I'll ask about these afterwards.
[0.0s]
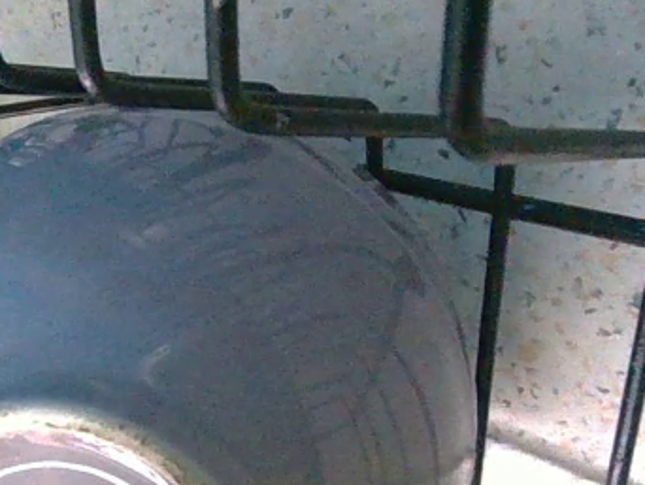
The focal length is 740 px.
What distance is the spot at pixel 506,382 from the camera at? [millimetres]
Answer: 164
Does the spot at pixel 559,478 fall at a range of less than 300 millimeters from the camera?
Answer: Yes.
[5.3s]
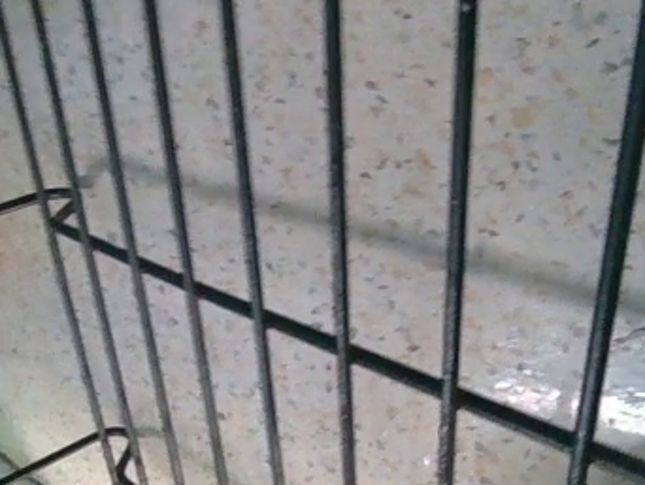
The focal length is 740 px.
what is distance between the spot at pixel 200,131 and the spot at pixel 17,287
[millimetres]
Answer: 184
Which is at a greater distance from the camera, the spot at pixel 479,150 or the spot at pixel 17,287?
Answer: spot at pixel 17,287
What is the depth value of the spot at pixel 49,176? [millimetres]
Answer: 276
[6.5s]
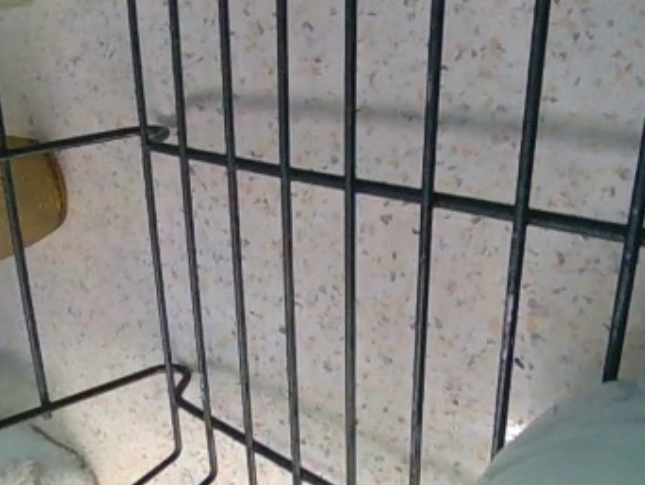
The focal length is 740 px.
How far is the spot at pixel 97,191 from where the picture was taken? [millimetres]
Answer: 353
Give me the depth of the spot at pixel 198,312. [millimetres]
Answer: 278
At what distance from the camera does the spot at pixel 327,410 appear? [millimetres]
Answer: 276
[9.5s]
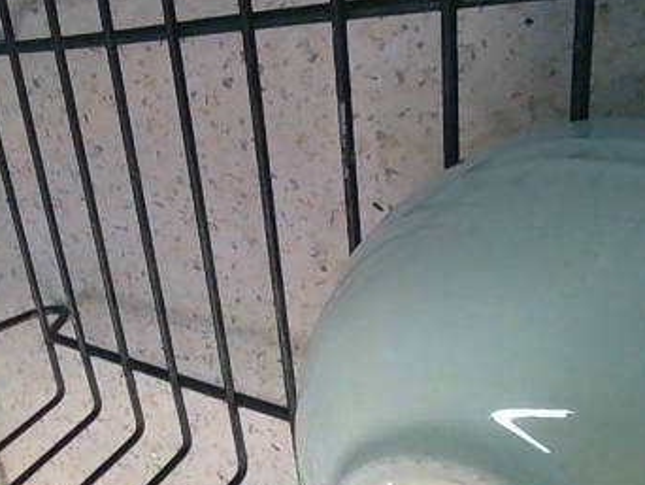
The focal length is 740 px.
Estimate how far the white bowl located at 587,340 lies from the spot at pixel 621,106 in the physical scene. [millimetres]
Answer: 87
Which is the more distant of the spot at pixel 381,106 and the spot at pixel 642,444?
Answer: spot at pixel 381,106
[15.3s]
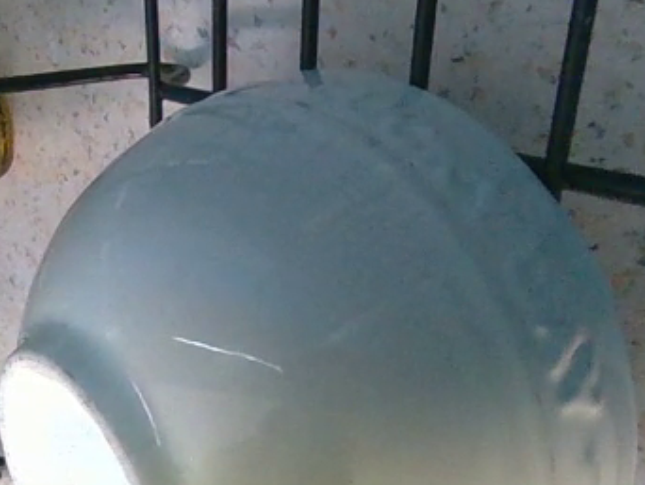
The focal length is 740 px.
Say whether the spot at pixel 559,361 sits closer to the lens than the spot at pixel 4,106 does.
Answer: Yes.
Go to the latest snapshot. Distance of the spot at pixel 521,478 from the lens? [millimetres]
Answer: 97
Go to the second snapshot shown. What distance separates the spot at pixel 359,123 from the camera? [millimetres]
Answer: 166
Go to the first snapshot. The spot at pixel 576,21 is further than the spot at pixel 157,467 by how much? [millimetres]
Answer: 55
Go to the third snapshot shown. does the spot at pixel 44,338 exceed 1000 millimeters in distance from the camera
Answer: No.
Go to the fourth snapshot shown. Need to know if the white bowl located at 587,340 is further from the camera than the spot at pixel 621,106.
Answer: No.
